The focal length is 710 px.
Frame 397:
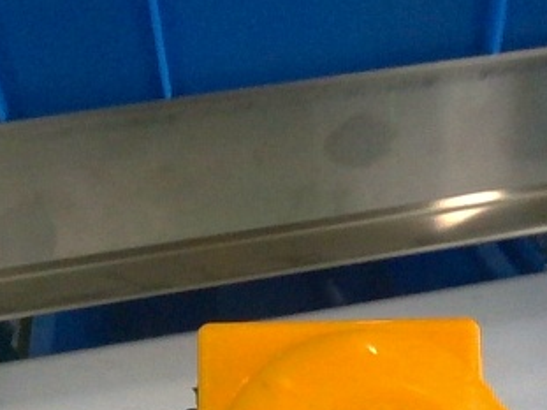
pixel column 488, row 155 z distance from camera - 32.5 centimeters
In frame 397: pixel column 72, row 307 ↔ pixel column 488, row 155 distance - 20.3 centimeters
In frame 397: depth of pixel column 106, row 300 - 33.7 centimeters
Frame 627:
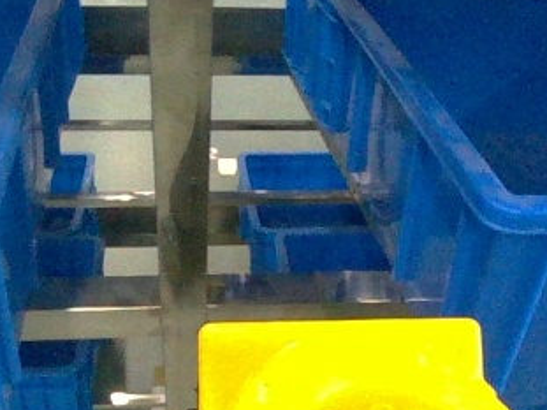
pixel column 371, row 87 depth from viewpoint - 66.1 centimeters
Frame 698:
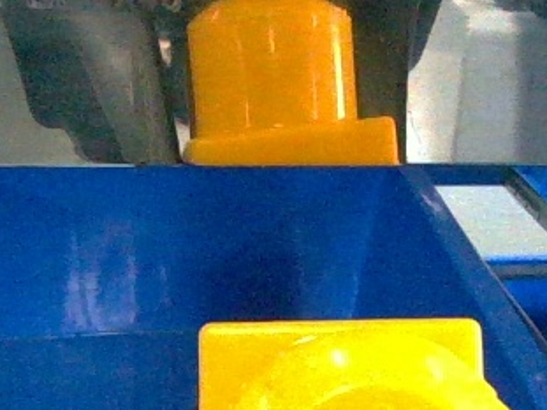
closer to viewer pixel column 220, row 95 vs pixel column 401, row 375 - pixel column 401, row 375
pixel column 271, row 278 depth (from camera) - 58.0 centimeters
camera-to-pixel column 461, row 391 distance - 6.4 centimeters
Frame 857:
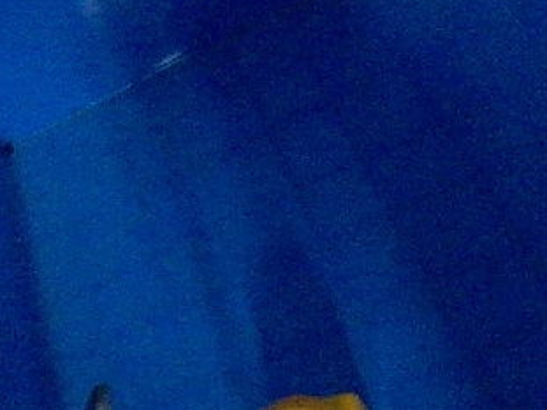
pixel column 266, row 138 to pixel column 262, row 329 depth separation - 4.4 centimeters
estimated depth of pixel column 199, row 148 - 32.0 centimeters
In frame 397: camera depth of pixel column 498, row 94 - 30.6 centimeters
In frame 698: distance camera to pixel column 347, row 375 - 6.7 centimeters
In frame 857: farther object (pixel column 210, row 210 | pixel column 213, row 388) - pixel column 210, row 210
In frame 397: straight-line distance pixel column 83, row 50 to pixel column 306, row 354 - 22.9 centimeters
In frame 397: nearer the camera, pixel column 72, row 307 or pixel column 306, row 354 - pixel column 306, row 354
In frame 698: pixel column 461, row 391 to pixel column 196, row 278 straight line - 51.5 centimeters
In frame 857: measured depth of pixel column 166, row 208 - 31.1 centimeters
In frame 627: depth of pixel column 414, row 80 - 57.4 centimeters
